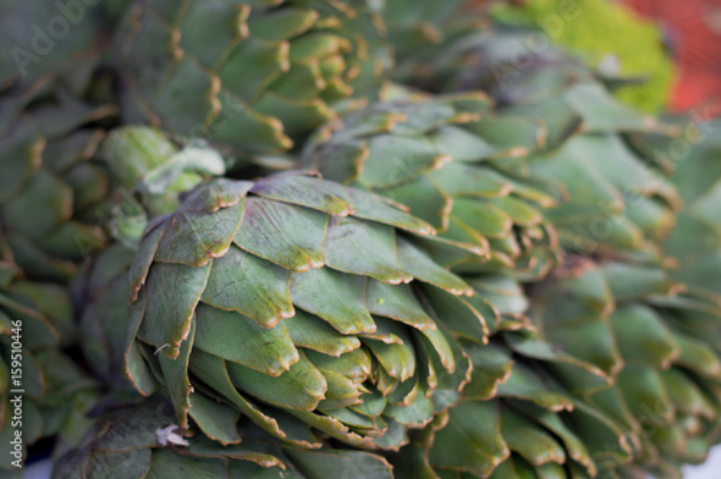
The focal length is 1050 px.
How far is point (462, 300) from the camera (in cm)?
32.4
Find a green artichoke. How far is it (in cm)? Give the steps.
Position in the image: (297, 313)
Edge pixels: (133, 284), (482, 339)
Size in the image = sqrt((482 - 133)^2 + (339 - 284)^2) = 353 px
Real size: about 10.5 cm
Depth = focal length * real size / size in the image = 1050 * 10.5 / 353 = 31.2 cm
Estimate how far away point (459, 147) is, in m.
0.37
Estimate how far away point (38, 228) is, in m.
0.38
